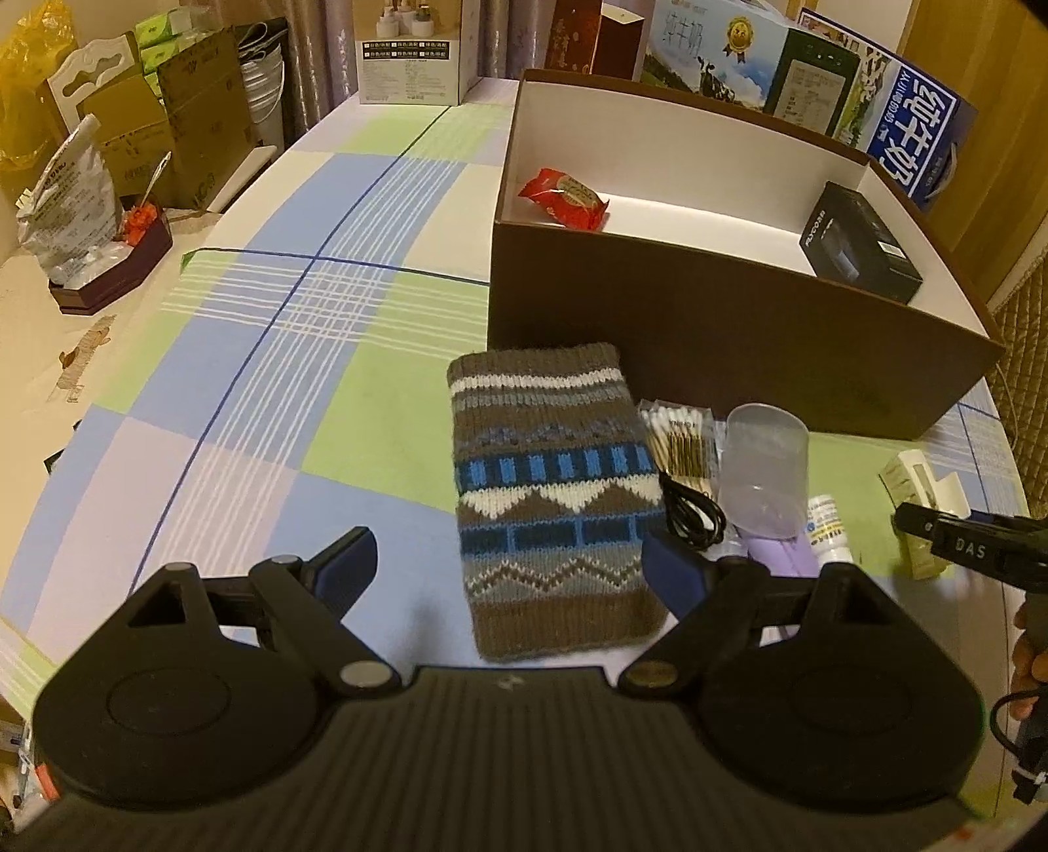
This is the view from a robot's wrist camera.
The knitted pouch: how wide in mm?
90 mm.
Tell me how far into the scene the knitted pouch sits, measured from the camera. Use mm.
200 mm.
